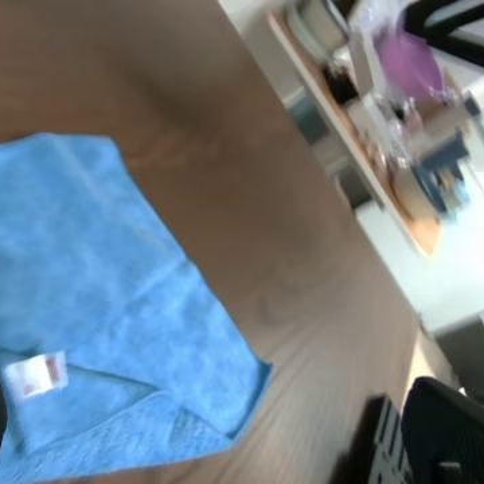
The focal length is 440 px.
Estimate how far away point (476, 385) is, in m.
3.28
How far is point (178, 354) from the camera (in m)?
0.36
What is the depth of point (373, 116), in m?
1.21
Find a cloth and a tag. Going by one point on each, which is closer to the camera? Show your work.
Cloth: pixel (39, 266), depth ≈ 30.6 cm
Tag: pixel (36, 375), depth ≈ 25.5 cm
Compare the depths: 25.5 < 30.6
Closer: tag
